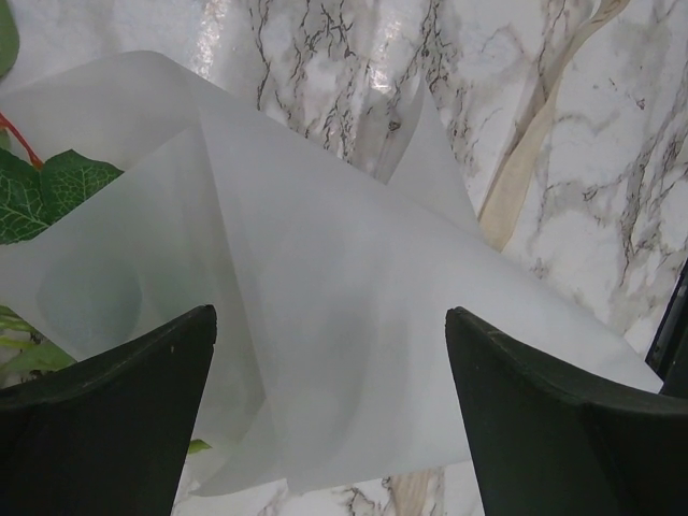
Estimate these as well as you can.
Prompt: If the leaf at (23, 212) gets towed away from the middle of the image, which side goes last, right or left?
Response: right

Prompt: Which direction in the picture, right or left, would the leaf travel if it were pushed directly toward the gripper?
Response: right

